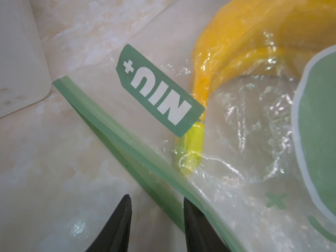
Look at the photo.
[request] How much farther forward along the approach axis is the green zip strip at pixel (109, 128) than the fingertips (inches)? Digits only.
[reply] 1.8
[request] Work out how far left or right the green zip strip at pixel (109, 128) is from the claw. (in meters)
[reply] 0.043 to the left
